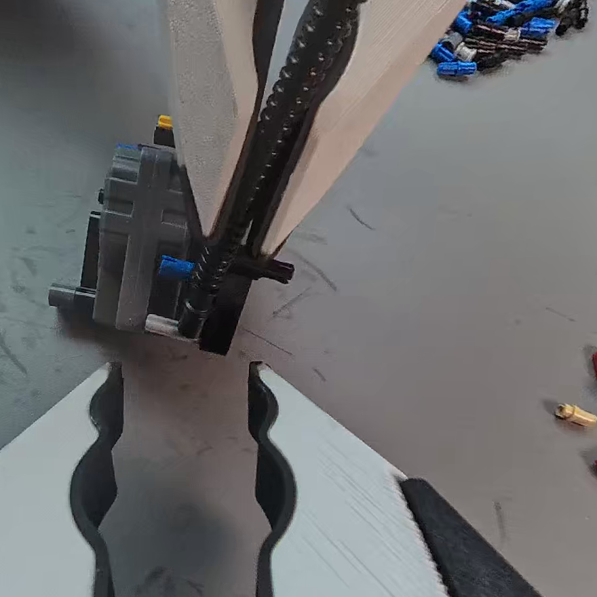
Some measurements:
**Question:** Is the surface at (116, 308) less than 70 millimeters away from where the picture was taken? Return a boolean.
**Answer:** False

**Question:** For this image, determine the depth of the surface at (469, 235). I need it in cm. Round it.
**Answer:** 25 centimeters.

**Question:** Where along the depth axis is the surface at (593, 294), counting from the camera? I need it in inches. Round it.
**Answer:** 10 inches.

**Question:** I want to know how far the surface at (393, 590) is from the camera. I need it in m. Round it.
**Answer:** 0.07 meters.

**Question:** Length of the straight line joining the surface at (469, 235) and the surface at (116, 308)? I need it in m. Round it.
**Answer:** 0.15 meters.

